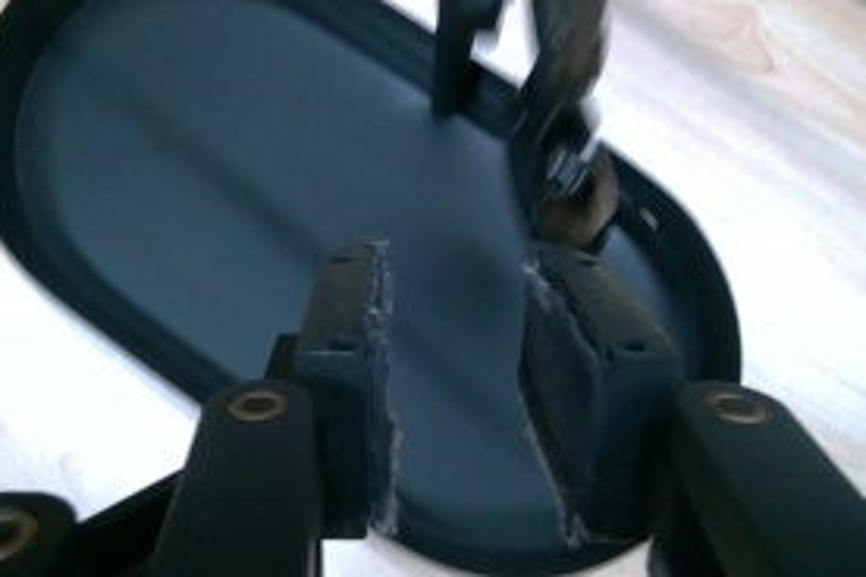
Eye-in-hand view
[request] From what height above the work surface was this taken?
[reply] The lens's height over the work surface is 26.3 cm.
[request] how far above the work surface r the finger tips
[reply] The tool tip's height over the work surface is 15.1 cm.
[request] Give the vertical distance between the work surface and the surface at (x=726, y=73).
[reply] Relative to the work surface, the height of the surface at (x=726, y=73) is 0.0 cm.
